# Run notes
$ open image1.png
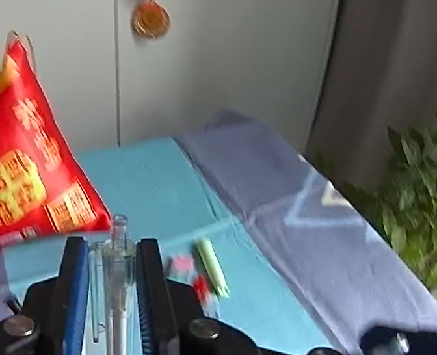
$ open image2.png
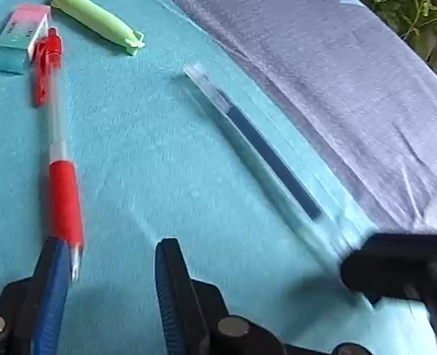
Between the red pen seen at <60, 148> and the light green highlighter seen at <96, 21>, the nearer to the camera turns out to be the red pen.
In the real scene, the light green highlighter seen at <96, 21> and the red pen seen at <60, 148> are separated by 0.08 m, point to point.
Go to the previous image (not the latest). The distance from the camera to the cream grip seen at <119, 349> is 0.13 m.
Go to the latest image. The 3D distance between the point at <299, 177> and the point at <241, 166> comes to 0.03 m.
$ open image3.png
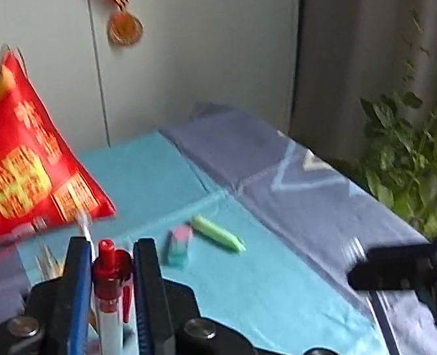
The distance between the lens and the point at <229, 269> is 0.39 m.
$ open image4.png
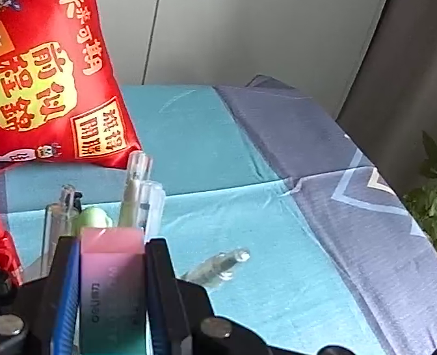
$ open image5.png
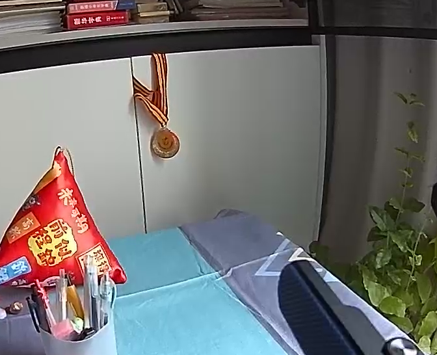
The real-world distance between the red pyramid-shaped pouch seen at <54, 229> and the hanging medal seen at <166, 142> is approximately 0.42 m.
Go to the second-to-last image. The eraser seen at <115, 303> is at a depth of 0.11 m.
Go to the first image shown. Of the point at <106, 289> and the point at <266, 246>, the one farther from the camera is the point at <266, 246>.
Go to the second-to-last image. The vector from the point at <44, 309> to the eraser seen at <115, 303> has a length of 0.03 m.
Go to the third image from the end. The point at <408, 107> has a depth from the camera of 0.70 m.
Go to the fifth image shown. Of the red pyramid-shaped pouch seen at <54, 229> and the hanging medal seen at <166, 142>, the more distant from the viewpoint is the hanging medal.
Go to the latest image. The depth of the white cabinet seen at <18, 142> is 0.74 m.
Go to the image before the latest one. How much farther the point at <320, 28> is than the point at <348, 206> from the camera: 0.37 m.
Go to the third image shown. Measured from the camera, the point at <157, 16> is 0.71 m away.
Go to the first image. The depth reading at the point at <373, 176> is 0.97 m.
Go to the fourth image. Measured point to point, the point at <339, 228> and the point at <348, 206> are 0.04 m apart.
